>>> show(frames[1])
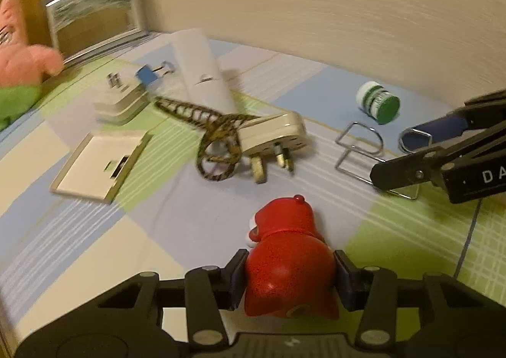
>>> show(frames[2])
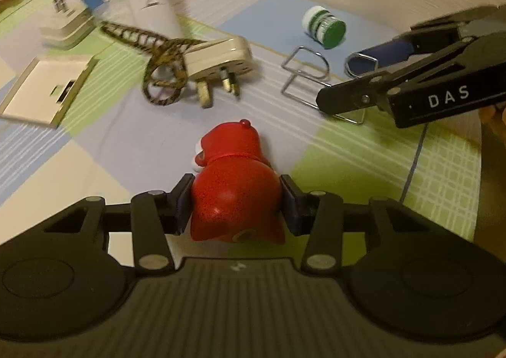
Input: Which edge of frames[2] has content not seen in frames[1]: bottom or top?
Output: bottom
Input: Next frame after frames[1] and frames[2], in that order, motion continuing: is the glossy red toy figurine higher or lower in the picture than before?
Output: higher
